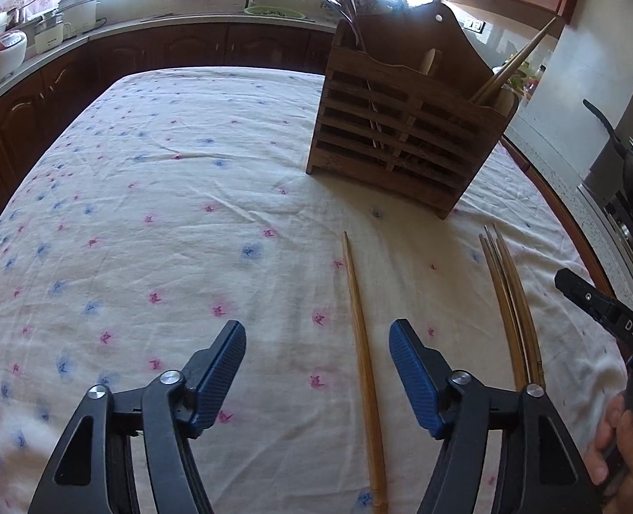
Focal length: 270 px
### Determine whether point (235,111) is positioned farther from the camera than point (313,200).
yes

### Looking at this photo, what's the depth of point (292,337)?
approximately 14.3 centimetres

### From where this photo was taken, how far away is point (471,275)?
approximately 20.5 centimetres

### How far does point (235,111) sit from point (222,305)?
approximately 24.5 centimetres

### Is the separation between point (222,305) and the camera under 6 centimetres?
no

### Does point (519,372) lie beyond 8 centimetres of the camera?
yes

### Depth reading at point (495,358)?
approximately 16.1 centimetres

